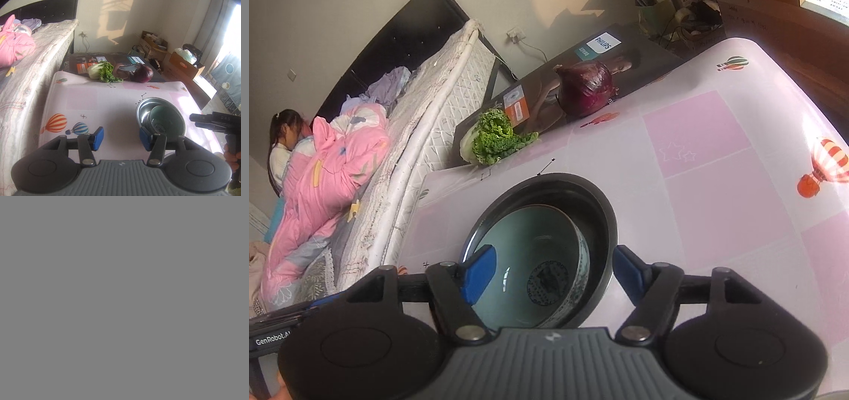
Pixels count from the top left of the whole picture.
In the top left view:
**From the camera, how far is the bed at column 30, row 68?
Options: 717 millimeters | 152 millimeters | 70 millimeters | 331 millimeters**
331 millimeters

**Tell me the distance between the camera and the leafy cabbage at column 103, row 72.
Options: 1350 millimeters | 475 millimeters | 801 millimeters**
475 millimeters

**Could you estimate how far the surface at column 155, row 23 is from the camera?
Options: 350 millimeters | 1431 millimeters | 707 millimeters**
1431 millimeters

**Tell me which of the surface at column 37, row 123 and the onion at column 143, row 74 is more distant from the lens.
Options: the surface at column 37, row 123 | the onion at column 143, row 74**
the onion at column 143, row 74

